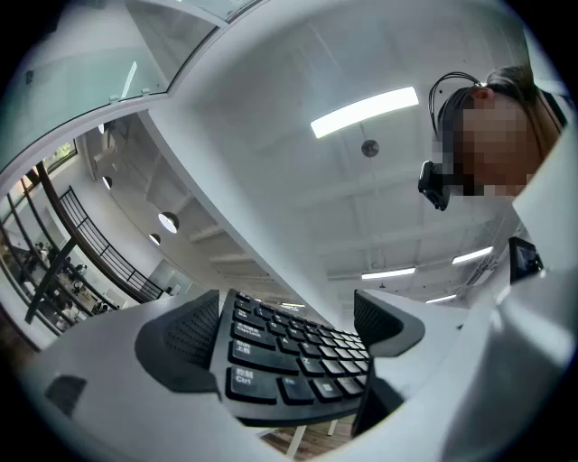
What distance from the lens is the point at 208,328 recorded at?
0.204ft

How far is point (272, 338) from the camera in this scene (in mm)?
80

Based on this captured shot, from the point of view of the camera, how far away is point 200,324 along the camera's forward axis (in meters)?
0.056

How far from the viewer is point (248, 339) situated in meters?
0.069

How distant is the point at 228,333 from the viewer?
2.63 inches

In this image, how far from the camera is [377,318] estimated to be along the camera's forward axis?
61 mm

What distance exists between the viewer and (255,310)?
0.099 meters

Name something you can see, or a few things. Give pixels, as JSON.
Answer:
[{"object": "keyboard", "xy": [281, 356]}]
